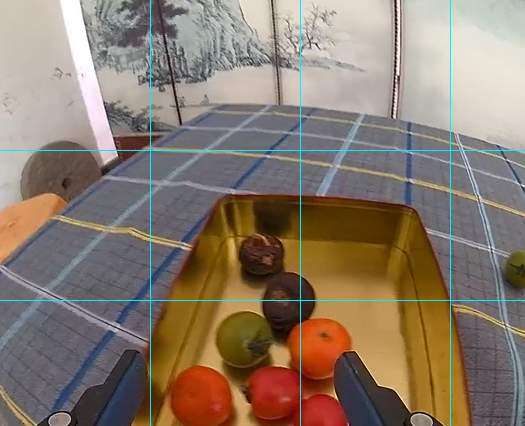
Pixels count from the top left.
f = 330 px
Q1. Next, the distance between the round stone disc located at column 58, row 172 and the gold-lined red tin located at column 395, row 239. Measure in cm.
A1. 158.3 cm

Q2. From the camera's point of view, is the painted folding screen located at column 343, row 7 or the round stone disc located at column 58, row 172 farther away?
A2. The round stone disc

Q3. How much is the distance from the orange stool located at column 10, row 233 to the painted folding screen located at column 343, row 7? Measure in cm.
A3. 116.3 cm

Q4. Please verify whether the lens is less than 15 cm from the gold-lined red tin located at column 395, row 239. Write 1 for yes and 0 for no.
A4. 0

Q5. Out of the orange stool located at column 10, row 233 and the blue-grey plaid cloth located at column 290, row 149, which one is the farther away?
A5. The orange stool

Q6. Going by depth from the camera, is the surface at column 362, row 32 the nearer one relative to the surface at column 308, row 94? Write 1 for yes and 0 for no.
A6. 1

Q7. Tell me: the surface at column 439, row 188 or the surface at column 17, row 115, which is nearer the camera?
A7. The surface at column 439, row 188

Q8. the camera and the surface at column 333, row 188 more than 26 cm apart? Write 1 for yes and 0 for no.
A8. 1

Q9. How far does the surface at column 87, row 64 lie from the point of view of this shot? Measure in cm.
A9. 142.0 cm

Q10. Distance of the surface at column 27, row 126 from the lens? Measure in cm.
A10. 123.7 cm

